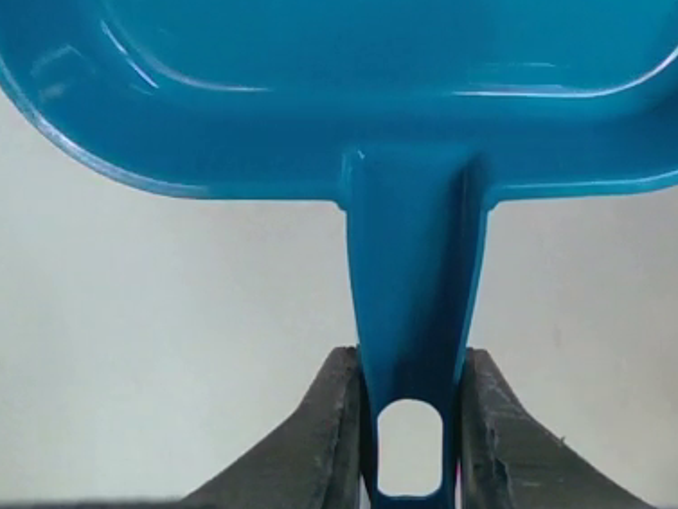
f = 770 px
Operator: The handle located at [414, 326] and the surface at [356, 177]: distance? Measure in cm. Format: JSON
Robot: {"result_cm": 2.5}
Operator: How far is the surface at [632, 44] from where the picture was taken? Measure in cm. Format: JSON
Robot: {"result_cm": 12.4}
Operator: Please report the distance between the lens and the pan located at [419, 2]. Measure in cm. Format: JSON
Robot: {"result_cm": 12.4}
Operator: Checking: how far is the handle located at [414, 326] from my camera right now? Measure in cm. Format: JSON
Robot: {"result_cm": 12.1}
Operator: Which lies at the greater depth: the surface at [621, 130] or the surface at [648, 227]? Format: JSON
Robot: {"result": "surface at [648, 227]"}
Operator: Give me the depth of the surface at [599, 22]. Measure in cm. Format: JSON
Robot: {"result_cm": 12.3}
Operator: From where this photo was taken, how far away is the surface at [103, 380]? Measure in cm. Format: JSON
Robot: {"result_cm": 51.2}
